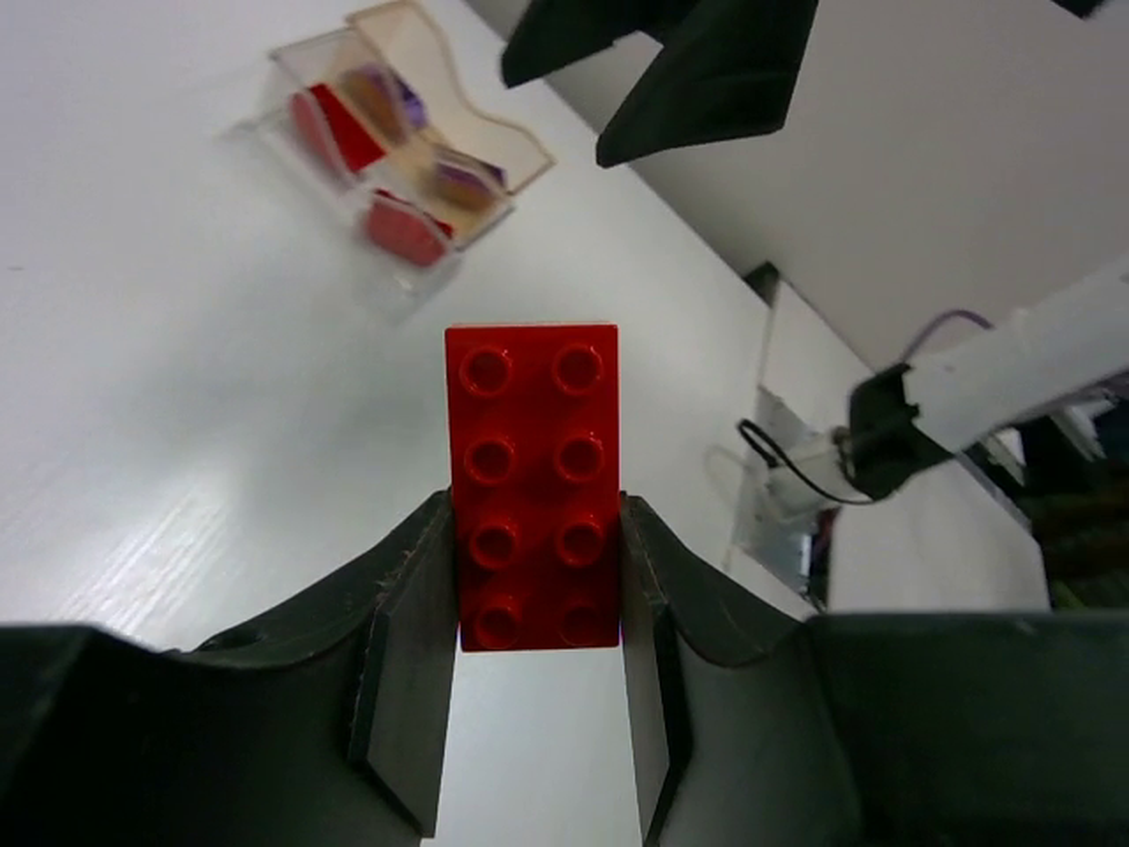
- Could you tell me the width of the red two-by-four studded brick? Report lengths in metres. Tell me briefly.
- It's about 0.031m across.
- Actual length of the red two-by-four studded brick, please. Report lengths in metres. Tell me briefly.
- I'd put the red two-by-four studded brick at 0.062m.
